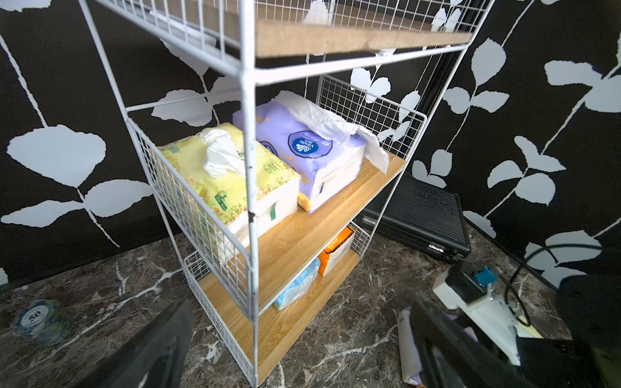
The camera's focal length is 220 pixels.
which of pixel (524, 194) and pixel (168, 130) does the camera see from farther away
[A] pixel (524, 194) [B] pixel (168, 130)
[A] pixel (524, 194)
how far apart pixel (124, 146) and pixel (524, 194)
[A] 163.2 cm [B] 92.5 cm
[B] 92.5 cm
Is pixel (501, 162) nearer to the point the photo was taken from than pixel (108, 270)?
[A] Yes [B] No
[B] No
